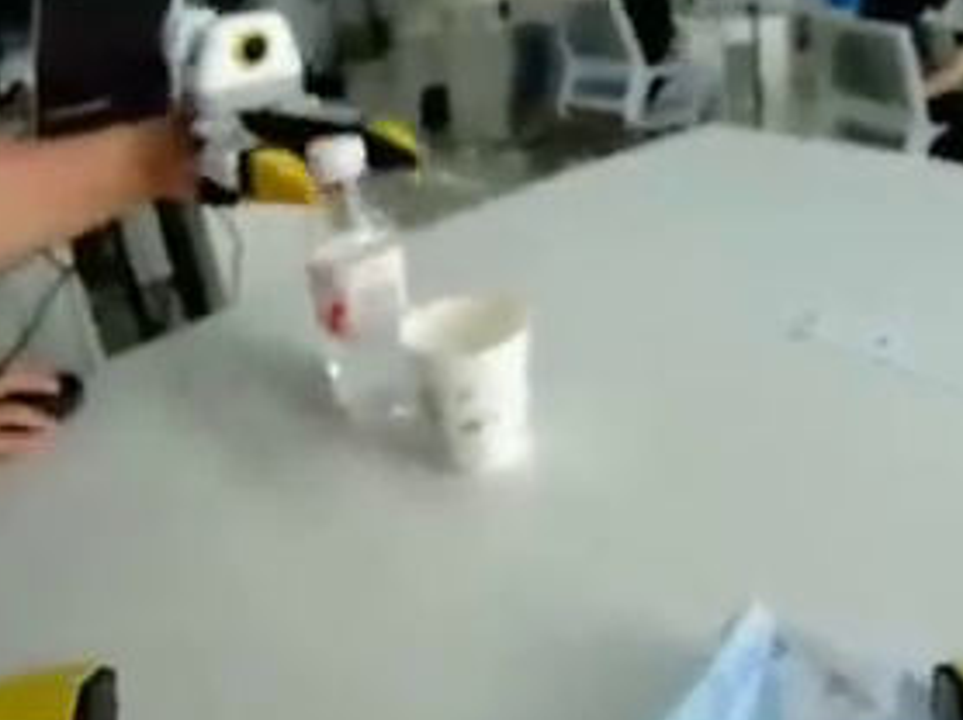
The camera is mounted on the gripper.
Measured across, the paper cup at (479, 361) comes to 5.7 cm.
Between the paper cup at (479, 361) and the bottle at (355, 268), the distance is 9.9 cm.
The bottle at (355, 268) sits 41.1 cm from the camera.
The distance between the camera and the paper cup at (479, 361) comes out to 37.1 cm.
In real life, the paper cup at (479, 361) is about 9.6 cm long.
